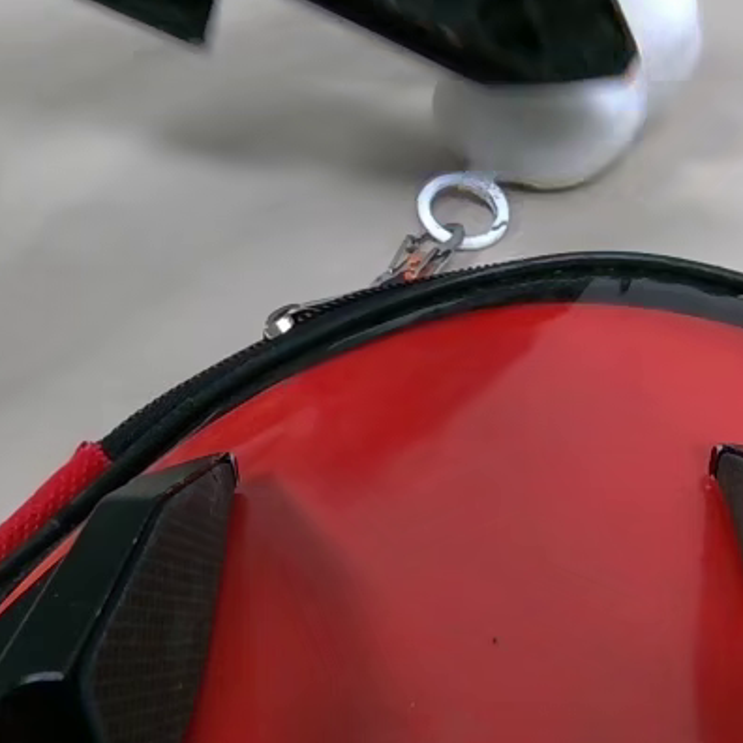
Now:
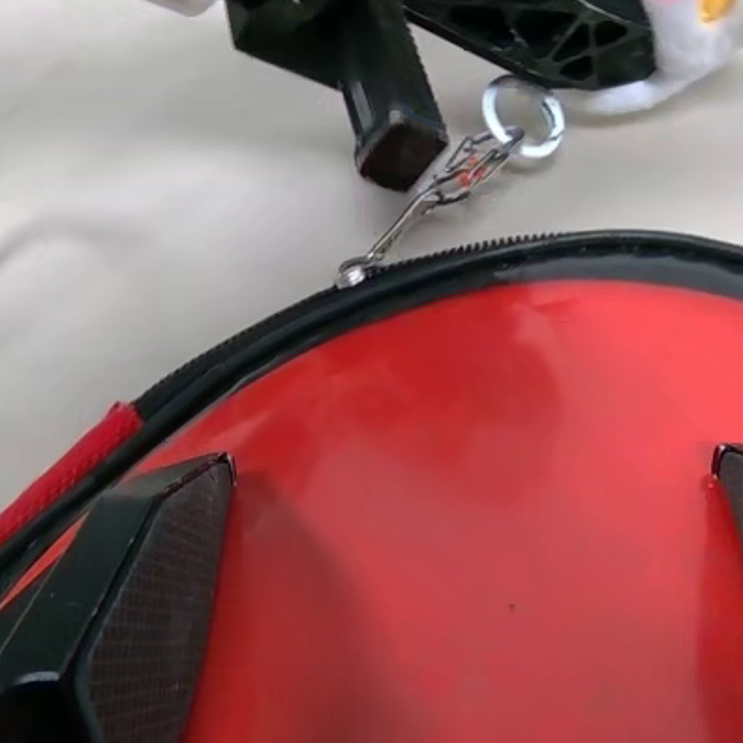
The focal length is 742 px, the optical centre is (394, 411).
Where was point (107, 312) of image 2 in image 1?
[79, 345]
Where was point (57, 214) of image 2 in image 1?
[29, 247]
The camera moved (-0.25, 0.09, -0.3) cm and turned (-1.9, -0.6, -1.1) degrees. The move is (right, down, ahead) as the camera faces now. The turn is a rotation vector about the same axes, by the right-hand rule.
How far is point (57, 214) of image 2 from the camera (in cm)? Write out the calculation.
In image 1: (29, 247)
Lens distortion: small
Without the rotation = (29, 247) rotated by (1.9, 0.6, 1.1) degrees = (39, 215)
Disparity in x = 39 - 57 = -18 px
Pixels from centre = 39 - 394 = -355 px
Depth = (focal length * move right - pixels from centre * move ahead) / disparity = (742 * (-0.25) - (-355) * (-0.3)) / (-18) = (-185.5 - 106.5) / (-18) = -292 / (-18) = 16.2 cm
